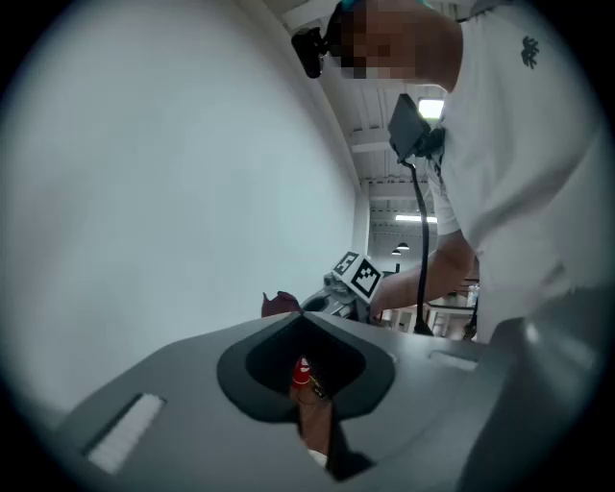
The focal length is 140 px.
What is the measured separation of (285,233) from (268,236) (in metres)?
0.135

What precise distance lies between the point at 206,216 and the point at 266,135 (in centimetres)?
50.4

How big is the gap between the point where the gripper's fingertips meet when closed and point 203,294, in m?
0.523

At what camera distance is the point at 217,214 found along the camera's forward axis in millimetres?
480

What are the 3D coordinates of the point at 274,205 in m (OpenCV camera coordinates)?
(-0.176, -0.208, 0.722)

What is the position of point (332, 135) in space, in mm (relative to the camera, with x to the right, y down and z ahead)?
(247, -1122, 1254)

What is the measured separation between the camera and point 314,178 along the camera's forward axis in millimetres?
1053

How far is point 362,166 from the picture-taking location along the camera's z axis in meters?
2.064

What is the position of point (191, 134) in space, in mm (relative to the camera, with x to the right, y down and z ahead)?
(-399, -381, 340)

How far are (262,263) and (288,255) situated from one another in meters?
0.205

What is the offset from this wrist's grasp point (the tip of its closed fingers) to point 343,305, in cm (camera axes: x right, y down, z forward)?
(6.4, 7.0, 17.2)

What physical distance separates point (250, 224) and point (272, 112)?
62.4 centimetres

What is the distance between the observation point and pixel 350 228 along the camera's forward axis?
2136 mm

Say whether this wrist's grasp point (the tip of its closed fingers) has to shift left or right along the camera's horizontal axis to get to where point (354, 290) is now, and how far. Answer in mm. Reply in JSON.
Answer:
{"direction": "right", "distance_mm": 85}

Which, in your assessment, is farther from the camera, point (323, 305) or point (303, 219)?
point (303, 219)

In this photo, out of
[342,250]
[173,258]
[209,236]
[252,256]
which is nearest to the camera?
[173,258]

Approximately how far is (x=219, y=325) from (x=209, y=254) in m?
0.291

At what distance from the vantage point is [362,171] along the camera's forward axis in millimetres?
2180

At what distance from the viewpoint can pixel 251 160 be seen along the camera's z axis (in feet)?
1.871

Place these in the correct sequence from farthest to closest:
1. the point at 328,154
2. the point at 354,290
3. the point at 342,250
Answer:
the point at 342,250 > the point at 328,154 > the point at 354,290

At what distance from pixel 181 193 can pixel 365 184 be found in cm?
254.7

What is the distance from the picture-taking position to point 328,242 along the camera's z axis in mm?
1383

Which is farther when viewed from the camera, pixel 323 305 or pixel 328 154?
pixel 328 154

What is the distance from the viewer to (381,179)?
88.13 inches

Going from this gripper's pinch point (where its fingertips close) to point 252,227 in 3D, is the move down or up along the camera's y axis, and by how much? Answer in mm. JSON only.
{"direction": "up", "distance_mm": 134}

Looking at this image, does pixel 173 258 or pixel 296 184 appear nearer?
pixel 173 258

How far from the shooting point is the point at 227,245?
0.522m
